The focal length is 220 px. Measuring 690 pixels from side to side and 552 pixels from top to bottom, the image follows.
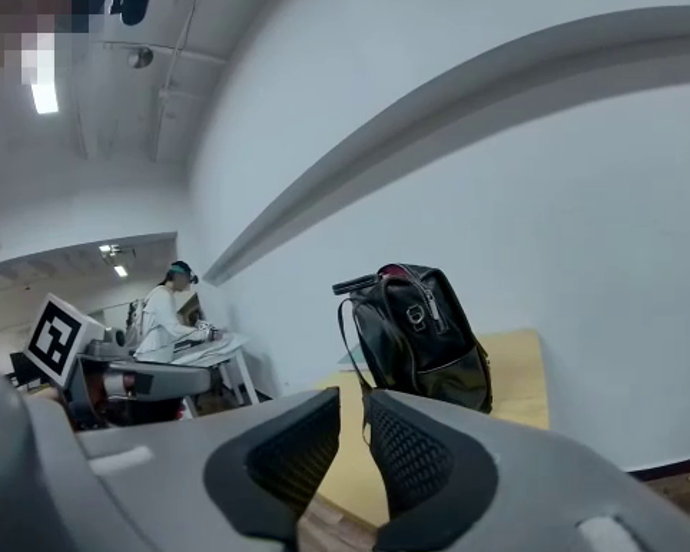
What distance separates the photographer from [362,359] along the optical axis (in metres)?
0.675

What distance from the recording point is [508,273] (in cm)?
55.3

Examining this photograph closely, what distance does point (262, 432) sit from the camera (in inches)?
2.43

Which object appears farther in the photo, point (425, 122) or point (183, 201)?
point (183, 201)

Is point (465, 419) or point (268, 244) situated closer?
point (465, 419)

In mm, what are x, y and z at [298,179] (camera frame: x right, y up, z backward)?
(-201, 413, -881)

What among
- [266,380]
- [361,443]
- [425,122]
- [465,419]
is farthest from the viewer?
[266,380]

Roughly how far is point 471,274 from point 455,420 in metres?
0.675

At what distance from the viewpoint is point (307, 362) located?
130.8 centimetres

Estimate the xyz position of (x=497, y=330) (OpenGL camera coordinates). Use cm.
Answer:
(49.1, -17.3, -59.0)

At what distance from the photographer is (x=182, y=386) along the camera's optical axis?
0.524 feet

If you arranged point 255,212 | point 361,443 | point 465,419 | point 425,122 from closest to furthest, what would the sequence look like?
point 465,419 < point 361,443 < point 425,122 < point 255,212

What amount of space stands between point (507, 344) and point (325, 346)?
2.933 feet

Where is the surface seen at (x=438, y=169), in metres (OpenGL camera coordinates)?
(0.312, 0.359, -0.649)

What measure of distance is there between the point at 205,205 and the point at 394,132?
5.716ft

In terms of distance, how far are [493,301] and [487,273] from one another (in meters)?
0.094

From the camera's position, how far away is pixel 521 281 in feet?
1.738

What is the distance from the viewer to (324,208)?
1.012 metres

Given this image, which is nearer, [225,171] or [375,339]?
[375,339]

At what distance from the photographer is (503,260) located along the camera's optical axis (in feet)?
1.839

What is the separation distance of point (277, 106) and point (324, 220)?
633 millimetres

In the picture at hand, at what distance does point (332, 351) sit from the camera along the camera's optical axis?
3.698 feet

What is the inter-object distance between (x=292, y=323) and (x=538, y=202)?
52.75 inches
